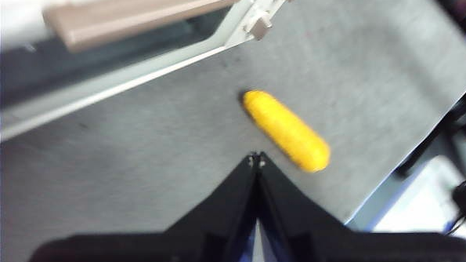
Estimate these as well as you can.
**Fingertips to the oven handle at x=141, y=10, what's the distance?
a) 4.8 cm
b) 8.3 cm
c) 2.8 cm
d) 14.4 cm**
d

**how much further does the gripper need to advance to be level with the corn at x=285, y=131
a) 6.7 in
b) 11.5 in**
b

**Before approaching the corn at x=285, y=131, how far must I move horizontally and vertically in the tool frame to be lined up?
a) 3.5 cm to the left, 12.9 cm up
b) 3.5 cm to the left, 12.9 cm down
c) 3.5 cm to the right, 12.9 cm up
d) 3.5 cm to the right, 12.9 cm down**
d

